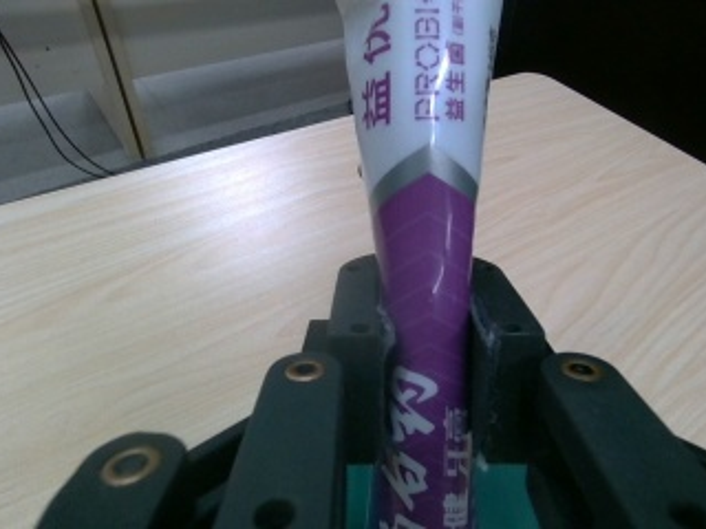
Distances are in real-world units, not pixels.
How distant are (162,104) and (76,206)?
133.3cm

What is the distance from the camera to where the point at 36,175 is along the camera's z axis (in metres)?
1.330

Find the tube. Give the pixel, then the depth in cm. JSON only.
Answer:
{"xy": [431, 221], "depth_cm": 8.5}

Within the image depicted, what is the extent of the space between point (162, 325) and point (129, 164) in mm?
1345

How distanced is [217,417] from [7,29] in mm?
1223

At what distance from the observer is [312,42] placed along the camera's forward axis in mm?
1536

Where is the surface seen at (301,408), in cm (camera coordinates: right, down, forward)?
(-0.7, 1.9, 6.4)

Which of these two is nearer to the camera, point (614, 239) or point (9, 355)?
point (9, 355)

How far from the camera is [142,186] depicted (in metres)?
0.331

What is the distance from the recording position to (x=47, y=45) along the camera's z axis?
44.07 inches

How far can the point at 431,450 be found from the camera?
8.5 cm

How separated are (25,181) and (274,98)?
0.781 meters

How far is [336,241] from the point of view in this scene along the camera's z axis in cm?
30.4

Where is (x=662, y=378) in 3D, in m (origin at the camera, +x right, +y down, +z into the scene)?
(0.164, 0.060, 0.245)

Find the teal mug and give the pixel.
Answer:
(488, 497)

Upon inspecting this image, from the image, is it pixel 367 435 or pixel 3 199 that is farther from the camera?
pixel 3 199

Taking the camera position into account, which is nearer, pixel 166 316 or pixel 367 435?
pixel 367 435

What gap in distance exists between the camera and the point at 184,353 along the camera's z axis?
0.243 meters

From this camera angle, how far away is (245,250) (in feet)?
0.964
